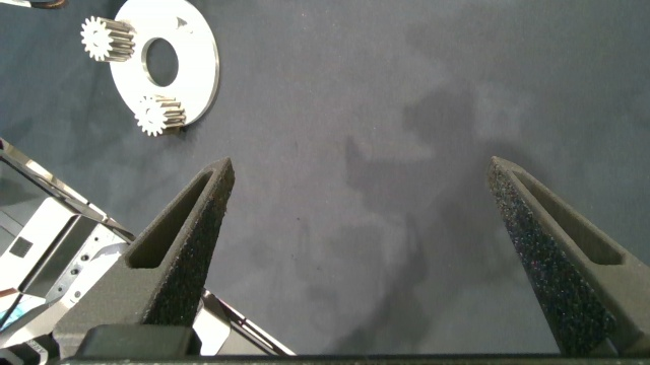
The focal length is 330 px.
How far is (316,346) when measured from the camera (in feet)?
1.261

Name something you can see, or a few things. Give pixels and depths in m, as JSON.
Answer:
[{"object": "disc", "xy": [198, 70], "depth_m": 0.336}]

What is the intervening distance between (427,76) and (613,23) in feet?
0.428

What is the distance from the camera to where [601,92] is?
0.245 metres

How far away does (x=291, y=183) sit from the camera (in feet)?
1.126

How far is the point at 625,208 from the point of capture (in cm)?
25.8

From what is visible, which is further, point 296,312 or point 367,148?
point 296,312

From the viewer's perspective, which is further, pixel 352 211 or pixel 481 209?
pixel 352 211

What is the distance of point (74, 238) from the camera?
0.528m

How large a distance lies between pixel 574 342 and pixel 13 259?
70.6 cm

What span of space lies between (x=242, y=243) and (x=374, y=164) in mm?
182

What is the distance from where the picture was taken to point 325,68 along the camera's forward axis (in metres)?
0.304

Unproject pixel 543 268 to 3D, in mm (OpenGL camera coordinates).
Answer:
(60, -24, -91)

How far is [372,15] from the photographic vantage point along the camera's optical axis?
281 mm

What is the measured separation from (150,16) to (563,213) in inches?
15.31

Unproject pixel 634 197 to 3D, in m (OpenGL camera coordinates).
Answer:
(0.237, -0.011, -0.255)

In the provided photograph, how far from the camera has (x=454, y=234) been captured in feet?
1.000

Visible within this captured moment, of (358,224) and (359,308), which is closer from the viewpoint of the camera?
(358,224)
